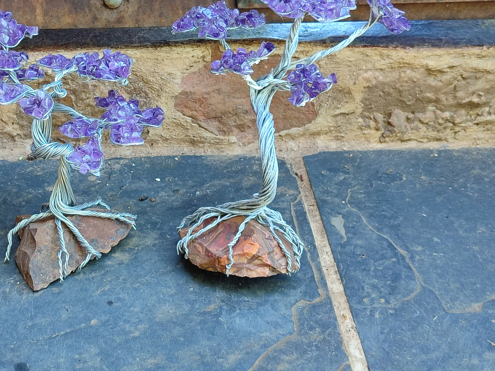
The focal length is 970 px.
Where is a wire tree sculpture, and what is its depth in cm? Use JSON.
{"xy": [283, 75], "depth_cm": 70.1}
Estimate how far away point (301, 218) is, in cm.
78.1
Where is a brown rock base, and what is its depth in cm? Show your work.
Location: (244, 251)
Endpoints: (181, 237), (293, 257)
Size in the image = √((293 - 181)² + (257 - 237)²) = 114 px
Real size ≈ 8.2 cm
Distance = focal length · real size / size in the image = 970 · 8.2 / 114 = 69.8 cm
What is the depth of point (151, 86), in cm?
87.2
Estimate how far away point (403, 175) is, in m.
0.83
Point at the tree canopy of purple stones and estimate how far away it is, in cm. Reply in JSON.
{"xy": [40, 100], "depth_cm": 66.7}
